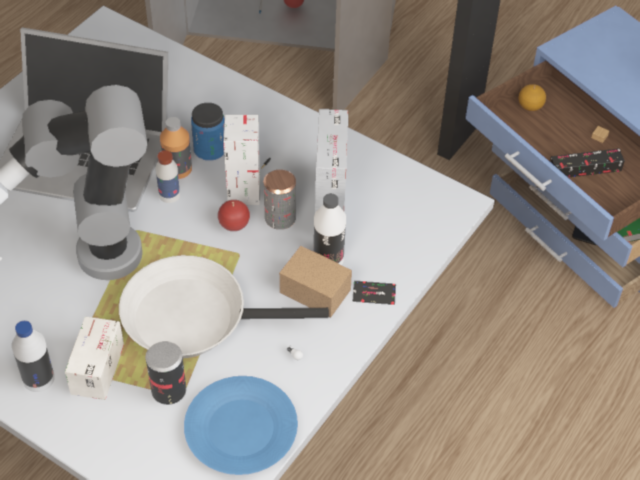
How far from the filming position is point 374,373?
3103 mm

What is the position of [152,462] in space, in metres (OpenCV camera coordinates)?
(-0.302, 0.401, 2.191)

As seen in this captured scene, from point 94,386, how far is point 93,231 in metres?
0.30

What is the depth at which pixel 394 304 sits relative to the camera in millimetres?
2422

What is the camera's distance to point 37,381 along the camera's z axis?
2.25 m

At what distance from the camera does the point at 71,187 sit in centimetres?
258.8

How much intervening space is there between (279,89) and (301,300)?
1466 millimetres

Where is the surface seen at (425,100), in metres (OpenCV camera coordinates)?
(0.324, -0.428, 3.732)

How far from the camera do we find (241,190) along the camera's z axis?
254.4 cm

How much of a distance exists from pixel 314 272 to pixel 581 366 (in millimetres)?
1042

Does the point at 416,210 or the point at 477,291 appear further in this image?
the point at 477,291

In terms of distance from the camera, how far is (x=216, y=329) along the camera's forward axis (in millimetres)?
2372

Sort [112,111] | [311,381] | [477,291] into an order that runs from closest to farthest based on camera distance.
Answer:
1. [112,111]
2. [311,381]
3. [477,291]

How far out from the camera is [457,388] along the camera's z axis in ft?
10.10

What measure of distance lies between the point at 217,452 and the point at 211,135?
0.72 meters

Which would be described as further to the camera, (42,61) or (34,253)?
(42,61)

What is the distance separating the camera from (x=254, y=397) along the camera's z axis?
2.27m
